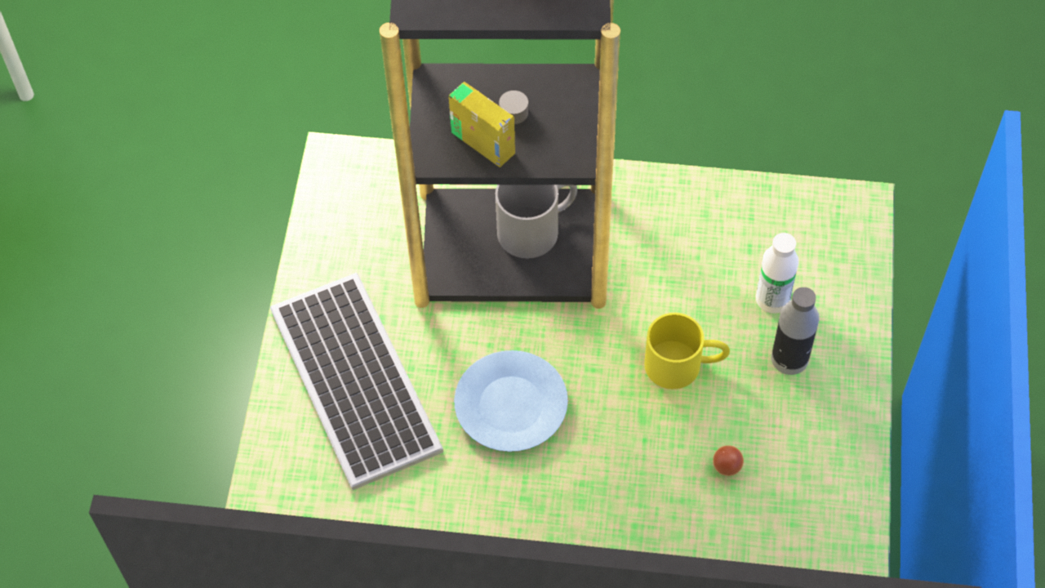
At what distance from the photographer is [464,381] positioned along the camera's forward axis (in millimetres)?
2398

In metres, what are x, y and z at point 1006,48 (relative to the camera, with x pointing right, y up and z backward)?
(0.952, 0.483, -3.522)

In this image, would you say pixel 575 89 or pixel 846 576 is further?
pixel 575 89

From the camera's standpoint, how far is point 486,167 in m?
2.23

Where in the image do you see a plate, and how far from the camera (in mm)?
[510, 400], 2395 mm

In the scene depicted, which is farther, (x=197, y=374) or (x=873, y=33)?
(x=873, y=33)

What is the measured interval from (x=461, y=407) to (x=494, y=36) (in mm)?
590

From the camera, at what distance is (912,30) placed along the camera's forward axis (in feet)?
11.64

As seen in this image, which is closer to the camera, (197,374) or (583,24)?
(583,24)

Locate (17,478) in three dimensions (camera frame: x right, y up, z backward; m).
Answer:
(-0.866, -0.317, -3.071)

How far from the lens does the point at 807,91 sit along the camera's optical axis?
3475 mm

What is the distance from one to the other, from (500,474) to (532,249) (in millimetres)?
329

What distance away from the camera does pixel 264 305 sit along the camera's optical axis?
324.3 cm

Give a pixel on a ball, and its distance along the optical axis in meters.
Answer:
(728, 461), 2.308 meters

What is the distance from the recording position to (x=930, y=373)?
2.84m

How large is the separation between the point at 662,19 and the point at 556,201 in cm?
124.2

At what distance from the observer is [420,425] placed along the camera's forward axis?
7.755 feet

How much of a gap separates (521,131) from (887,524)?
0.69m

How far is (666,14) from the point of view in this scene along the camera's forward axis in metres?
3.58
